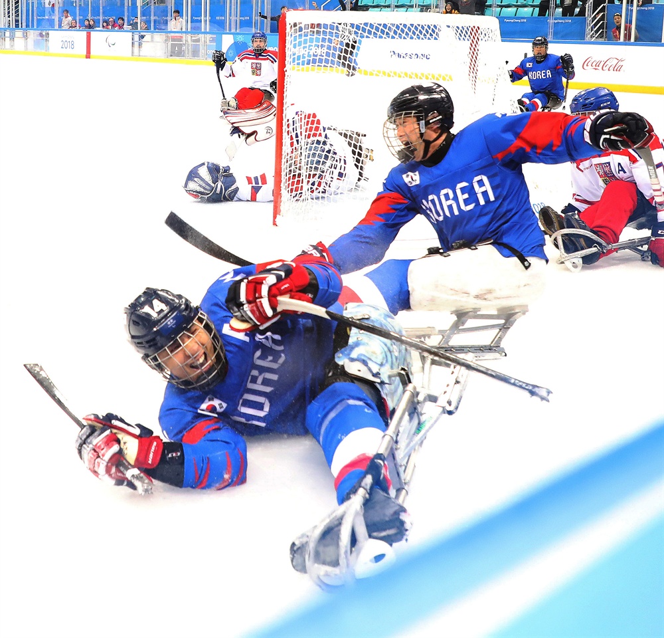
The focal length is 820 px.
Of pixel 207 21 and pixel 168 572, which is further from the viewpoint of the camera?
pixel 207 21

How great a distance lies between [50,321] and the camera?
2.90 meters

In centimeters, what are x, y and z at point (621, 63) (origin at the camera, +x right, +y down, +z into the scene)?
(316, -279, 899)

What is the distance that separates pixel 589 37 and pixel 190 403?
352 inches

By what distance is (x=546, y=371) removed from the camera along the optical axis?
2.62 meters

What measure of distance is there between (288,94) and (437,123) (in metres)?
2.11

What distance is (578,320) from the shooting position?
3.10 meters

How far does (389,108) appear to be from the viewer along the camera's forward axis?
267 cm

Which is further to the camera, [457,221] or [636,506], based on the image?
[457,221]

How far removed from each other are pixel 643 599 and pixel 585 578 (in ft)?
0.34

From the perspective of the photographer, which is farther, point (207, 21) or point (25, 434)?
point (207, 21)

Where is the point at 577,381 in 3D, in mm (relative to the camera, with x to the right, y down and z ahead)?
(756, 193, 2537)

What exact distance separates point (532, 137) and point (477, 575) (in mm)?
1768

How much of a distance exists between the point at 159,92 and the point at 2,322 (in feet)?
31.5

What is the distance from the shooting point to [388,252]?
418cm

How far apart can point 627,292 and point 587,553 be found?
7.68 feet

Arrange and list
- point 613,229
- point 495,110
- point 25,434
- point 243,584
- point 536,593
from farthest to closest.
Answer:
point 495,110 > point 613,229 > point 25,434 > point 243,584 > point 536,593

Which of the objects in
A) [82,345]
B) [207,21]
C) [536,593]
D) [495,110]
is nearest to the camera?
[536,593]

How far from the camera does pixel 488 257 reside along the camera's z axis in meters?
2.70

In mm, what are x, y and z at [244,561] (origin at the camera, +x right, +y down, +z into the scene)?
(-168, 466, 1586)

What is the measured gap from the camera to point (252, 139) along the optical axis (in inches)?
256

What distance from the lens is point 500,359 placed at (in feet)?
8.85

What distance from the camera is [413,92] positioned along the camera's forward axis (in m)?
2.64
